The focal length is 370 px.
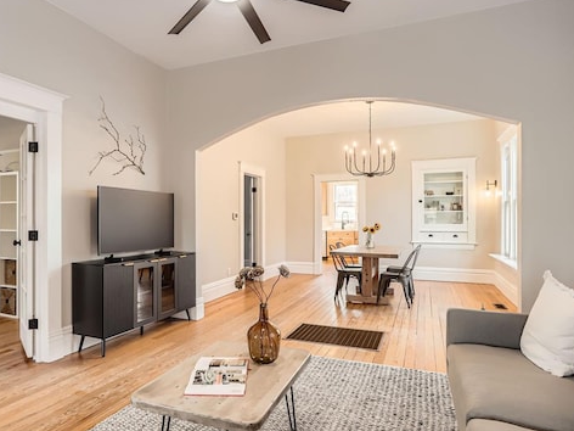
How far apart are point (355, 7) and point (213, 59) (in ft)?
5.81

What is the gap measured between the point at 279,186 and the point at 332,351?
518cm

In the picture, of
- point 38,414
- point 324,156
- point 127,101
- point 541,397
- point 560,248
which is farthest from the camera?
point 324,156

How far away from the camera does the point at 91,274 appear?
3267 millimetres

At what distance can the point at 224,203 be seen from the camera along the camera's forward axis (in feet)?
20.0

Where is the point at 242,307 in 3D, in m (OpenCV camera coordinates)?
(-0.64, 1.29, 5.20)

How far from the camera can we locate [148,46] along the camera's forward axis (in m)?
4.08

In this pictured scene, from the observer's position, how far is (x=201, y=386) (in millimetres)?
1687

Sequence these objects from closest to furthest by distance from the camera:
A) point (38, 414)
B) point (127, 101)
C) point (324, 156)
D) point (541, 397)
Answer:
point (541, 397) → point (38, 414) → point (127, 101) → point (324, 156)

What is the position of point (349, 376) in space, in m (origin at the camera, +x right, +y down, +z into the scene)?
(0.47, 1.24, 2.90)

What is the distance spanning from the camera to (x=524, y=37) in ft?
11.2

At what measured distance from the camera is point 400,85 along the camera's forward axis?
375 cm

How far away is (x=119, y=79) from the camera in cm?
399

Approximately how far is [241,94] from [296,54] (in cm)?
75

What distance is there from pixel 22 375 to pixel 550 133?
474 centimetres

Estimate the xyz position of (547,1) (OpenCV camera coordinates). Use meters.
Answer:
(2.17, -1.78, 3.35)

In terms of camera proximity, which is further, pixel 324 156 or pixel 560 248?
pixel 324 156

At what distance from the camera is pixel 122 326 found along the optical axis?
3378 millimetres

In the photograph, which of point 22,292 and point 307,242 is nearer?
point 22,292

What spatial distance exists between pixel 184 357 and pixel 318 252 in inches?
207

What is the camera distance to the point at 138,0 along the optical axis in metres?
3.18

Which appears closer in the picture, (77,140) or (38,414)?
(38,414)

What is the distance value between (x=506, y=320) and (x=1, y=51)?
407cm
